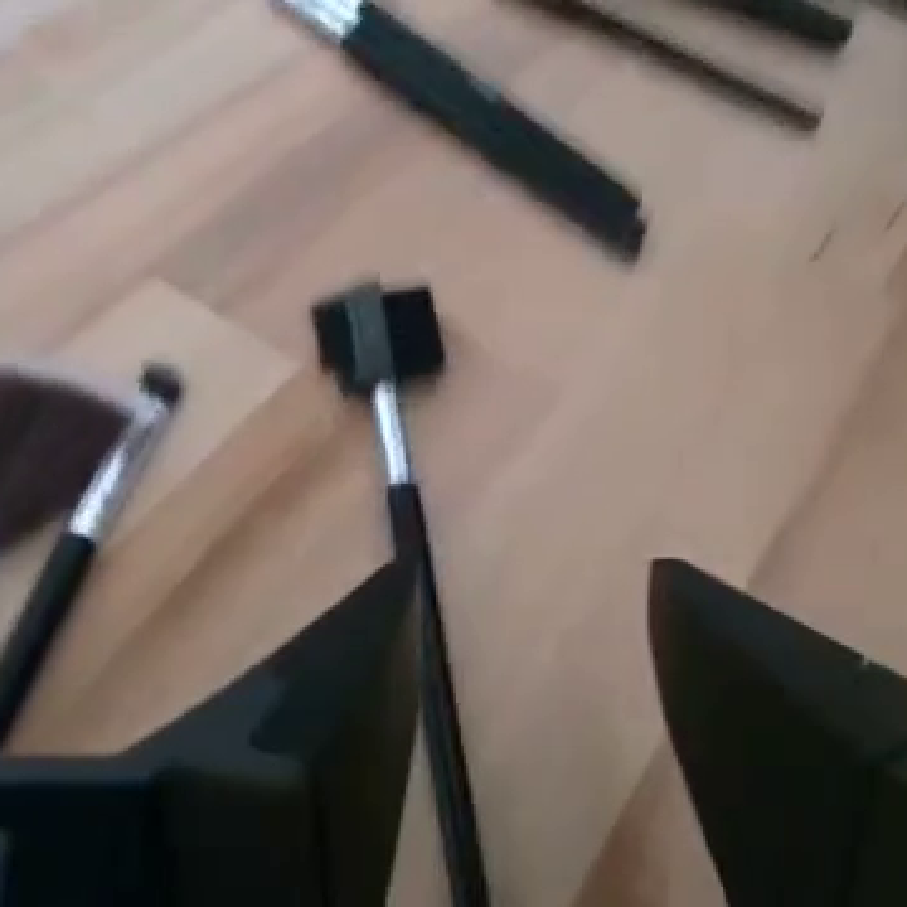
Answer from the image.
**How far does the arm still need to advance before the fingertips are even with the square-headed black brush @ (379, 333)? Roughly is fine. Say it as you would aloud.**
six centimetres

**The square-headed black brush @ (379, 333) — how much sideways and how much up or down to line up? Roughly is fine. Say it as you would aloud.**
left by three centimetres / up by two centimetres

